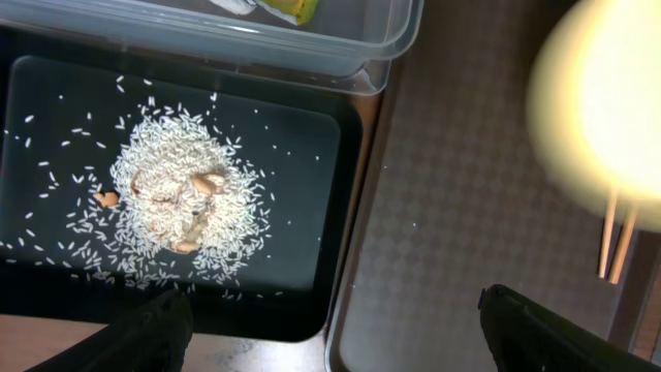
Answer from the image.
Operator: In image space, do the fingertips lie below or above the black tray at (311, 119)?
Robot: below
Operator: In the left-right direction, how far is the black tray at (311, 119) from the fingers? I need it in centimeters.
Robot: 1.7 centimeters to the left
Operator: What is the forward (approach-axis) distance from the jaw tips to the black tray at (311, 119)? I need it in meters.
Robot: 0.200 meters
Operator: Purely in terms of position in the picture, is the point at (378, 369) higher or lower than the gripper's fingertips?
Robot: lower
